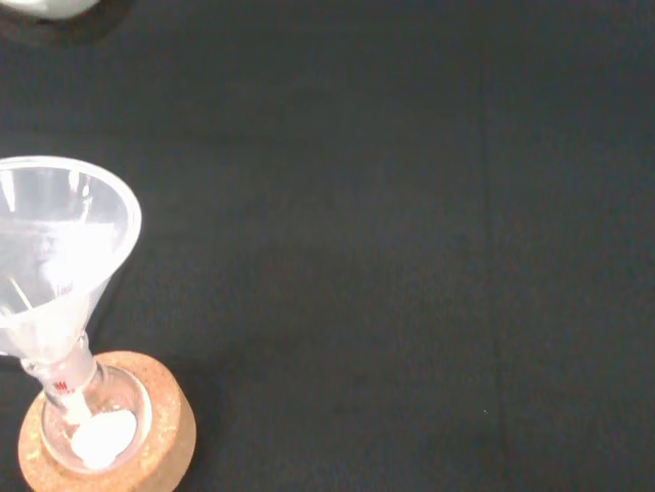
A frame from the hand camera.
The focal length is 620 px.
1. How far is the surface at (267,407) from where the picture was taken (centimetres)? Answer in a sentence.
It's about 33 cm away.
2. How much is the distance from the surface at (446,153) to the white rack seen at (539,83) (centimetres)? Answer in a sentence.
I'd need a view that shows the white rack, and this one doesn't.
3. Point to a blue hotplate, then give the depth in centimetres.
I can't find the blue hotplate in this picture.
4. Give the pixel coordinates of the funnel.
(56,247)
